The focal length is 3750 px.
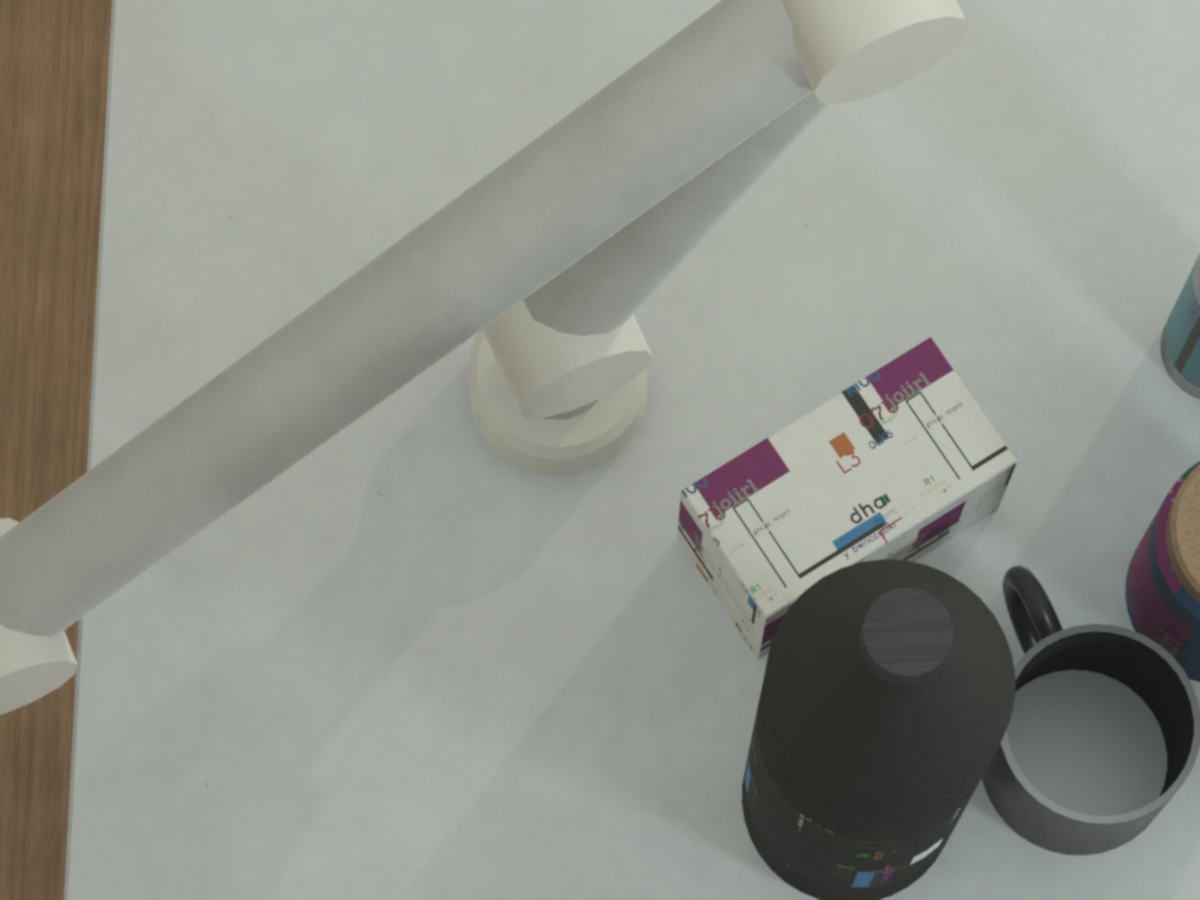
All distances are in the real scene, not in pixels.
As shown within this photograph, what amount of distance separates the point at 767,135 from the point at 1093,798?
36.5 cm

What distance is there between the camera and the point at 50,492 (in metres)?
2.37

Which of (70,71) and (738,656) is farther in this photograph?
(70,71)

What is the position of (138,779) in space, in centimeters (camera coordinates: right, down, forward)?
(-19.0, 13.6, 154.5)

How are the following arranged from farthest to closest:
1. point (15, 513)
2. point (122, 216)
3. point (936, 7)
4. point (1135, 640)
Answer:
1. point (15, 513)
2. point (122, 216)
3. point (1135, 640)
4. point (936, 7)

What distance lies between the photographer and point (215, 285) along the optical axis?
160.2cm

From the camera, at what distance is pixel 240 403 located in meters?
1.38

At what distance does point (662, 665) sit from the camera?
1.56 metres

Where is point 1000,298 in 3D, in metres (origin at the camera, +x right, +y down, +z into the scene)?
(0.171, -0.065, 1.601)

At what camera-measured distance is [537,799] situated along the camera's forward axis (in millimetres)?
1543

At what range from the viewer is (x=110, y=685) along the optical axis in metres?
1.56

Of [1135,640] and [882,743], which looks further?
[1135,640]

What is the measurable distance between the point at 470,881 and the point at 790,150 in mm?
345

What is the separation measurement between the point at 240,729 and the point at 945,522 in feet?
0.99

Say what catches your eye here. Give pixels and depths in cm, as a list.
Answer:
- box (845,490): 149.7 cm

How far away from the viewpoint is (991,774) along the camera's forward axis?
1517 millimetres

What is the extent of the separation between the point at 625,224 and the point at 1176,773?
35.2cm

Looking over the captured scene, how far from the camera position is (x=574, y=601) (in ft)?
5.13
